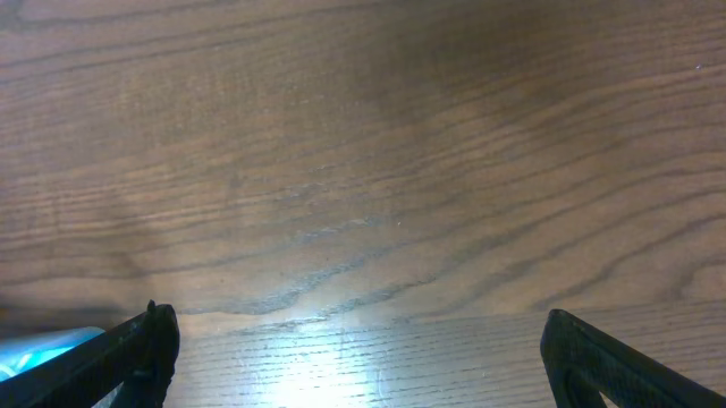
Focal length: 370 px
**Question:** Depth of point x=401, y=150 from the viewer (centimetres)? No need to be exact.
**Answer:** Around 22 centimetres

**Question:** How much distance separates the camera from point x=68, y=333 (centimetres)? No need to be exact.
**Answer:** Around 25 centimetres

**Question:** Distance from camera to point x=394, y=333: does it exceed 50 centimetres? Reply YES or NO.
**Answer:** NO

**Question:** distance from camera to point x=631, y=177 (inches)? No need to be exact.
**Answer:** Around 8 inches

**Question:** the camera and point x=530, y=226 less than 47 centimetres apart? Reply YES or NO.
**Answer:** YES

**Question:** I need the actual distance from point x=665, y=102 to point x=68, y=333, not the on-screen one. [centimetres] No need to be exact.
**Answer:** Around 39 centimetres

